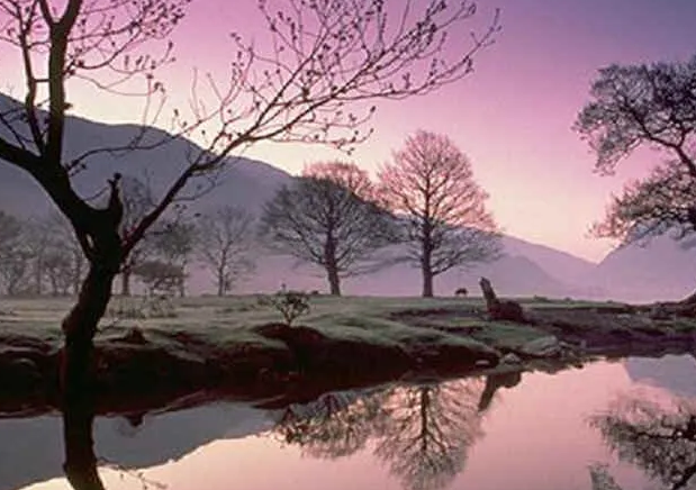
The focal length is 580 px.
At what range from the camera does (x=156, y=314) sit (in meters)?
16.7

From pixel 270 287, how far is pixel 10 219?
15.3 m

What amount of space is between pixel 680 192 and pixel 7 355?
24577mm

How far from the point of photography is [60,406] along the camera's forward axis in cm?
883

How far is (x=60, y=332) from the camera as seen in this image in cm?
1110

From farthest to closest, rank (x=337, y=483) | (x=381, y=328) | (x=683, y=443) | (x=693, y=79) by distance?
(x=693, y=79), (x=381, y=328), (x=683, y=443), (x=337, y=483)

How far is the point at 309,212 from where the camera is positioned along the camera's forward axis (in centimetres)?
3504

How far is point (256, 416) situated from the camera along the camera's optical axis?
8.85 metres

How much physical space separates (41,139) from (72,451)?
404 centimetres

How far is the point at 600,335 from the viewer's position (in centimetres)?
2082

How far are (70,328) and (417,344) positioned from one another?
903 cm

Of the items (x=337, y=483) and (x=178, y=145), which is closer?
(x=337, y=483)

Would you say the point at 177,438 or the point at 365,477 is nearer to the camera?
the point at 365,477

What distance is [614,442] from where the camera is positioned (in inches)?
287

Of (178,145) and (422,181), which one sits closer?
(178,145)

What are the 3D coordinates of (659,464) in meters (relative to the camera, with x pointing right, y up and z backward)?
(3.47, -2.45, -6.19)

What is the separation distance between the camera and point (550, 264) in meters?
52.9

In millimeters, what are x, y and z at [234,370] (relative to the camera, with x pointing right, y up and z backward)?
(-2270, -2534, -11470)

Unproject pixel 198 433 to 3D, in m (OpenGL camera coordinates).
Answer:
(-2.04, -2.59, -7.77)

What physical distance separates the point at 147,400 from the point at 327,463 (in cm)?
438

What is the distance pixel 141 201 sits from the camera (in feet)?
48.5

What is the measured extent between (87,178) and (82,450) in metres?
12.8

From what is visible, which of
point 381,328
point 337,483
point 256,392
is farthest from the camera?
point 381,328
